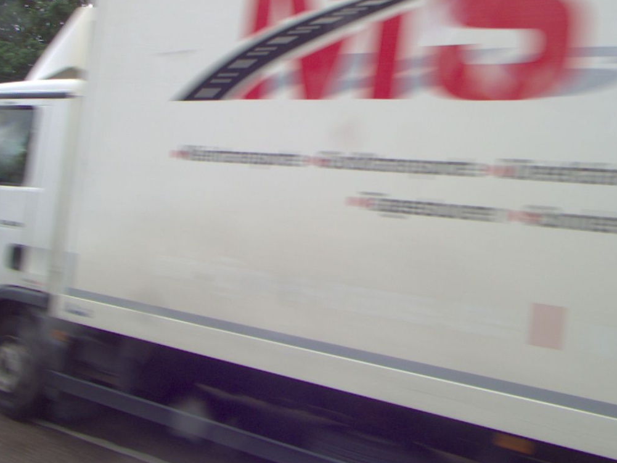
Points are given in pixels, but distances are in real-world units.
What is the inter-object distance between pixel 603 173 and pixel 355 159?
1.10m

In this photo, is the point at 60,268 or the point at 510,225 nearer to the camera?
the point at 510,225

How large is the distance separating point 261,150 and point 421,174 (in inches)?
36.9

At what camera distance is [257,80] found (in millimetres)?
3395

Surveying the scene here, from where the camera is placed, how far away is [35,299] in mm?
4207

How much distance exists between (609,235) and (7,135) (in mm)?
3923

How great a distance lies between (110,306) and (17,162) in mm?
1546

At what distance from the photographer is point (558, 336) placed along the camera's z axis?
2.61 metres

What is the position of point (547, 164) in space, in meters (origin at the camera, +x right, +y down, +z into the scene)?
(1.03, -0.28, 2.70)

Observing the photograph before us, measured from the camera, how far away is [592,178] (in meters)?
2.57

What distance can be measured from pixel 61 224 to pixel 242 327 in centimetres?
181

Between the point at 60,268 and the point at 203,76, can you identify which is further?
the point at 60,268

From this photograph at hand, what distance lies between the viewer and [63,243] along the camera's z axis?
4.30 m

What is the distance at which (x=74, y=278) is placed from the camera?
3895mm

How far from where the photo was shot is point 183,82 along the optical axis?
3643mm

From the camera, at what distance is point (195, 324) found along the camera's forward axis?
3.38 metres

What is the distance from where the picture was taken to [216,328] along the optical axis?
131 inches

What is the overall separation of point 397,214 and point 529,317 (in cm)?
75

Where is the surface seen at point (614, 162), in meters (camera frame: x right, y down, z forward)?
(1.26, -0.27, 2.60)

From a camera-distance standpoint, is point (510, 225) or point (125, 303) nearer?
point (510, 225)

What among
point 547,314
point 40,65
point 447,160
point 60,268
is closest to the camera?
point 547,314

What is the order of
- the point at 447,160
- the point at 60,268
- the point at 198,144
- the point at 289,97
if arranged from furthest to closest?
1. the point at 60,268
2. the point at 198,144
3. the point at 289,97
4. the point at 447,160

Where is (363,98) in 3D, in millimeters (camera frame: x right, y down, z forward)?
(270, -640, 3109)
